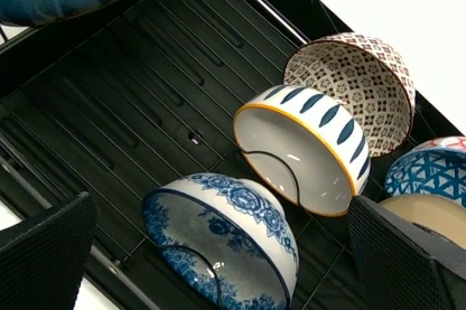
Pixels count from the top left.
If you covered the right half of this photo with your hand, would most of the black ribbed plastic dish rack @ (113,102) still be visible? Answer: yes
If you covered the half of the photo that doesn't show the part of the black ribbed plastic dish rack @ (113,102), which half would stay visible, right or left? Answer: left
